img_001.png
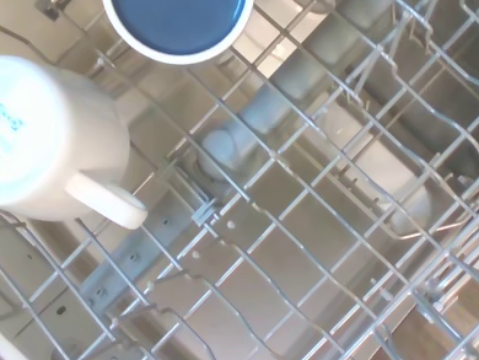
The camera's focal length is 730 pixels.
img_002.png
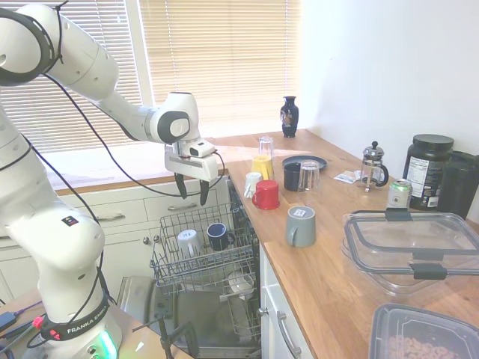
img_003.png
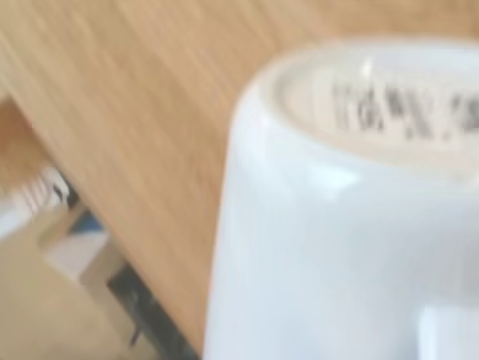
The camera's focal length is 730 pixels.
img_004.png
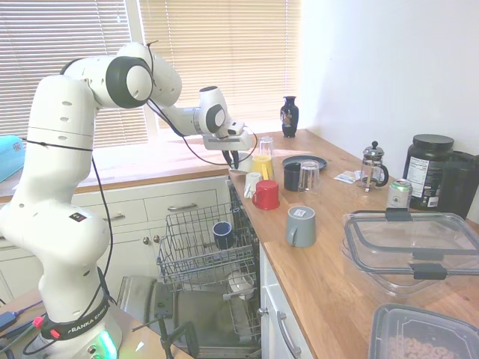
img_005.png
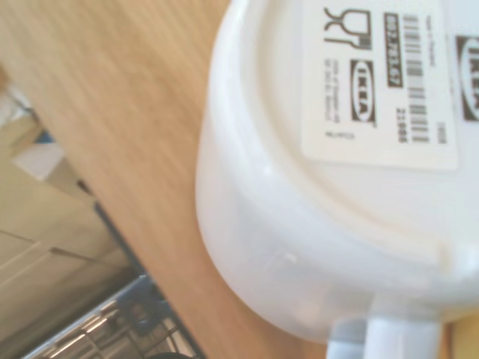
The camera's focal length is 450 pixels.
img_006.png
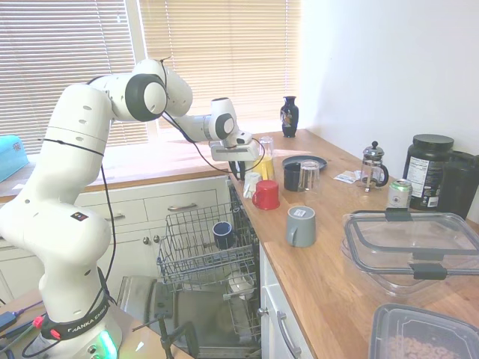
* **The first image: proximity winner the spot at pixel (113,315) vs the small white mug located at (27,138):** The small white mug located at (27,138).
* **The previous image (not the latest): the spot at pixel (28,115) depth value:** 19.0 centimetres.
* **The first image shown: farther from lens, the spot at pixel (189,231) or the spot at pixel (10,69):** The spot at pixel (189,231).
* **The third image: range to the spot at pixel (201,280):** 22.3 centimetres.
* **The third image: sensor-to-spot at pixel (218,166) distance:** 23.7 centimetres.
